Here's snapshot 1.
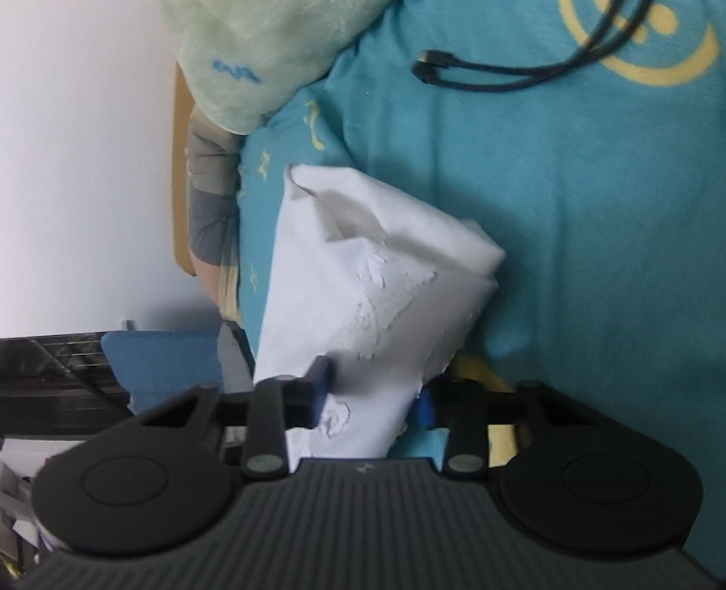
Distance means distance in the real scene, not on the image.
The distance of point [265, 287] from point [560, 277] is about 425 mm.
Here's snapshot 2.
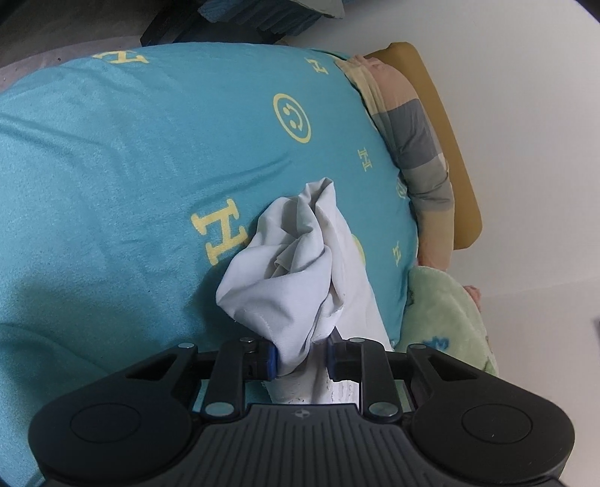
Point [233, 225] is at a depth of 219 mm.
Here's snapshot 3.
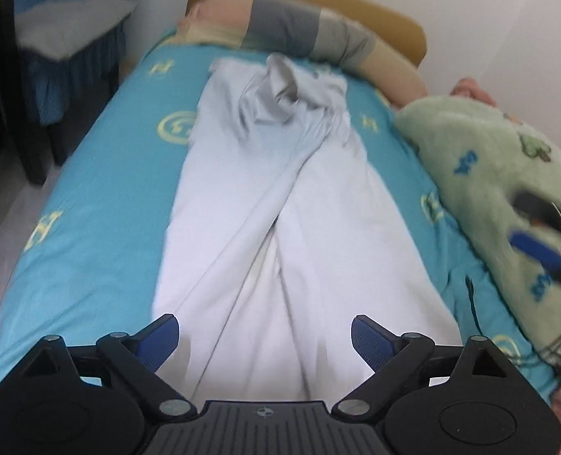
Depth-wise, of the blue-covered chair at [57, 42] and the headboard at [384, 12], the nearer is the blue-covered chair.
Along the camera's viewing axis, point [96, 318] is 205 mm out.
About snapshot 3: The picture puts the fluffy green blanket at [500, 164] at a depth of 400 mm.
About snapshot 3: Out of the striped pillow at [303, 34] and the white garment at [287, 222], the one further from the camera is the striped pillow.
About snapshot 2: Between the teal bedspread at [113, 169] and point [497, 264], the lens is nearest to the teal bedspread at [113, 169].
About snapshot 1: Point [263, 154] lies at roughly 453 mm from the camera.
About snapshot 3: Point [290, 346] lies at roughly 236 mm from the camera.
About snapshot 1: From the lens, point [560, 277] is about 103 mm away.
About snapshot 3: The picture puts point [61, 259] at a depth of 227 mm.
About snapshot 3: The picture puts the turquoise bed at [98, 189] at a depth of 285 mm.
